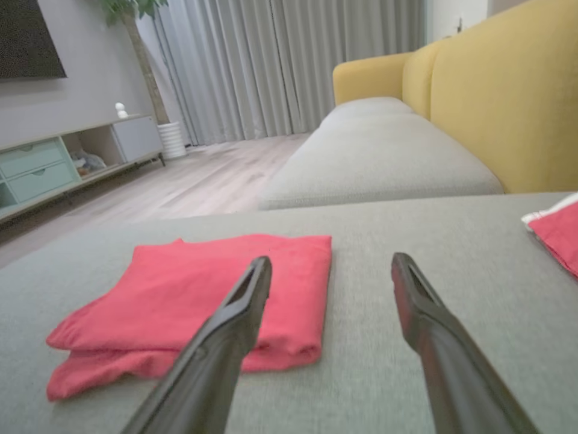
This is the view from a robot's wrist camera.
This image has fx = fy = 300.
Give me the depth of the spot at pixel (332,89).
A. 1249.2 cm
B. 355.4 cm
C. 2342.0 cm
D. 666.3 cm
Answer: B
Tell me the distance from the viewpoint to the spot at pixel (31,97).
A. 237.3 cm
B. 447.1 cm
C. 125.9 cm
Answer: A
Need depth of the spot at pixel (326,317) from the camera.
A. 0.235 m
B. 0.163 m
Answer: A
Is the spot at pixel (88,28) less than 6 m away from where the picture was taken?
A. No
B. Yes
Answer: B
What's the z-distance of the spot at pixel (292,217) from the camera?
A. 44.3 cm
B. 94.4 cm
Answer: A
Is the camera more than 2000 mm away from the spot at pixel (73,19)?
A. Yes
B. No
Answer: A
